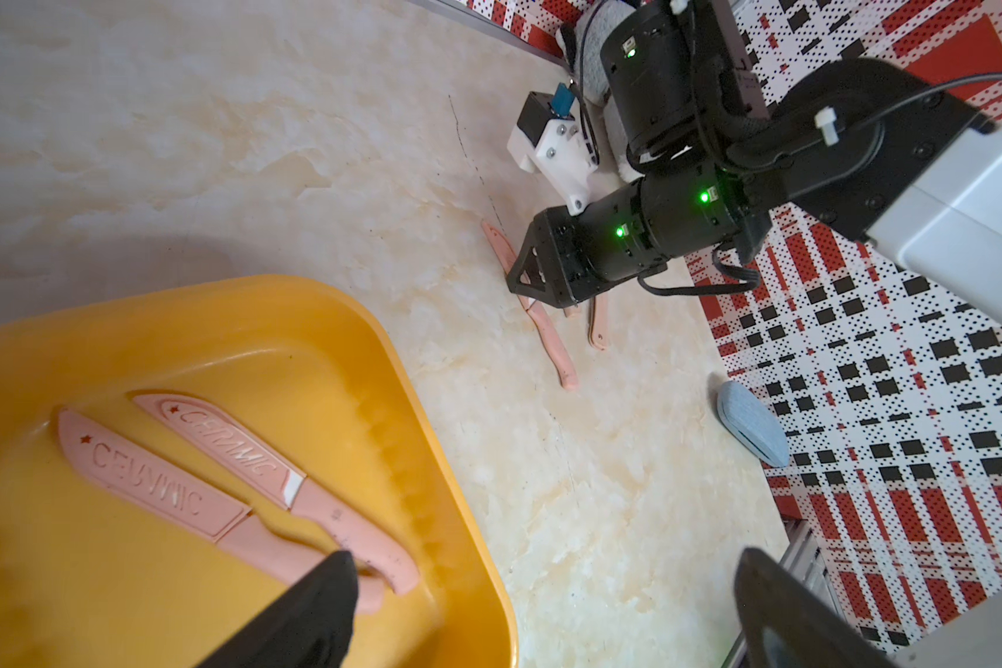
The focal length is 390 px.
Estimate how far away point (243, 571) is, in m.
0.20
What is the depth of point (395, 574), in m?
0.24
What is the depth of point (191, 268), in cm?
22.1
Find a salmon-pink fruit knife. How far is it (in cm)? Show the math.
Position in the image: (193, 417)
Opposite edges: (161, 394), (418, 581)
Span in pixels = sqrt((418 - 161)**2 + (581 - 394)**2) = 318 px
Actual span ~ 16.9 cm
Distance = focal length * actual span / span in pixels = 390 * 16.9 / 318 = 20.7 cm
